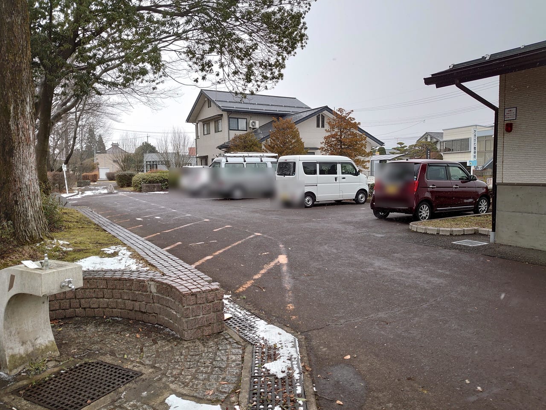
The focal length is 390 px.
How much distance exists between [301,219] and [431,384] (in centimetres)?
968

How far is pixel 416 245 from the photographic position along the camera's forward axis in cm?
831

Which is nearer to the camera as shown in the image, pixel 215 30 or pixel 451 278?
pixel 451 278

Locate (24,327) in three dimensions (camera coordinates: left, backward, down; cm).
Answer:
(215, -337, 106)

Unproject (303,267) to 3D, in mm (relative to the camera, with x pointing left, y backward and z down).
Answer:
(-526, -6707, 1077)

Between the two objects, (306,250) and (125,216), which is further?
(125,216)

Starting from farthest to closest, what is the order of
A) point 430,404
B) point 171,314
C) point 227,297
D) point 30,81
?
1. point 30,81
2. point 227,297
3. point 171,314
4. point 430,404

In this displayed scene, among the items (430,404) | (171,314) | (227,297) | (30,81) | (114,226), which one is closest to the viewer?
(430,404)

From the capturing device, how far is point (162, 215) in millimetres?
14328

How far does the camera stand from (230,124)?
105 ft

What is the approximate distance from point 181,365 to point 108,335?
1.07 metres

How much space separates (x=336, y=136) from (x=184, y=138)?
2945cm

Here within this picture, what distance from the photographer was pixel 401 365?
3363mm

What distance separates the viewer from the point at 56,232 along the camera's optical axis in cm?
772

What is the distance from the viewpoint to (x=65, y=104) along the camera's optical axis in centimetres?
2112

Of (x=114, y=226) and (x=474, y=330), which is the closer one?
(x=474, y=330)

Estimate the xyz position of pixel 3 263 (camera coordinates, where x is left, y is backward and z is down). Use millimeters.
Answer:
(3666, -5297, 792)

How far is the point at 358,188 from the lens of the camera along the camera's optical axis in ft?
57.2

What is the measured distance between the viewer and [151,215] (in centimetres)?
1438

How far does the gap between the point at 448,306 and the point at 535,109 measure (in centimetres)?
508

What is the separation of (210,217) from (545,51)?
1012 cm

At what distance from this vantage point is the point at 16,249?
19.4ft

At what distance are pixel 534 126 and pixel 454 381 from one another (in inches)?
253
